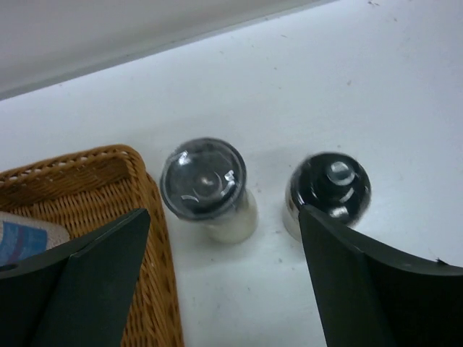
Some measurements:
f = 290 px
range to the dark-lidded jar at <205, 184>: 19.6 centimetres
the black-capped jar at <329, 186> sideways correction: 6.8 centimetres right
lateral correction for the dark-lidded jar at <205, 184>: Left
